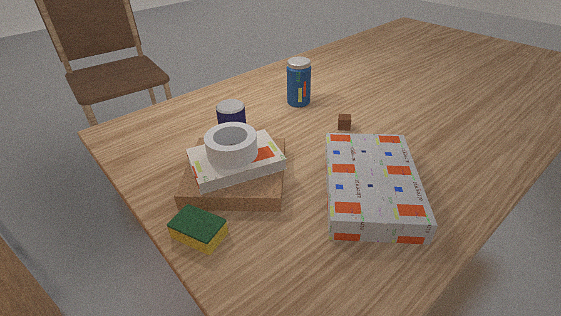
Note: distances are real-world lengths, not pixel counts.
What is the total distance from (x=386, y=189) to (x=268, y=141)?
28.8 centimetres

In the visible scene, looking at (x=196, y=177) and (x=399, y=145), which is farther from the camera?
(x=399, y=145)

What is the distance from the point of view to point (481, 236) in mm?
652

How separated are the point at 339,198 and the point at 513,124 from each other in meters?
0.651

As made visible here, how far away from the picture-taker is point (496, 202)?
721mm

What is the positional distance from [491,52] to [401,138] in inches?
35.92

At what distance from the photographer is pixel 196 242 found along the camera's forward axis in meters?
0.623

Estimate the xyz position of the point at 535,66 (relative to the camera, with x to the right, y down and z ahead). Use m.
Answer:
(0.970, -0.349, 1.282)

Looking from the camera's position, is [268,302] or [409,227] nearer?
[268,302]

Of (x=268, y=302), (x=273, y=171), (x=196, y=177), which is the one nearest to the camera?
(x=268, y=302)

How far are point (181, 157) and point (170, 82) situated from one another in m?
2.080

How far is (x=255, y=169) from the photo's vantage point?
72.7 cm

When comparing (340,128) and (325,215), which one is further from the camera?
(340,128)

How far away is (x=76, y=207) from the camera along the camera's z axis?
1.642 m

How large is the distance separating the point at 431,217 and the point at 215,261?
40.5cm

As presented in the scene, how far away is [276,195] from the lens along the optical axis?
2.284 ft

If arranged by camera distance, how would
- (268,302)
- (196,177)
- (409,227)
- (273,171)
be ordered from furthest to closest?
(273,171), (196,177), (409,227), (268,302)

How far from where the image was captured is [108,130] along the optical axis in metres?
0.987

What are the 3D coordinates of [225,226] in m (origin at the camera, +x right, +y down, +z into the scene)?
(-0.106, 0.132, 0.652)

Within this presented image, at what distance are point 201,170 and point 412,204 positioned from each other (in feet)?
1.423

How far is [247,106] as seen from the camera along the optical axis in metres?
1.079

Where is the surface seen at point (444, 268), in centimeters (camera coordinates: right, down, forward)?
(29.2, 19.5, 59.8)

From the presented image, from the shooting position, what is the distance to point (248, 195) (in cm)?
69.8
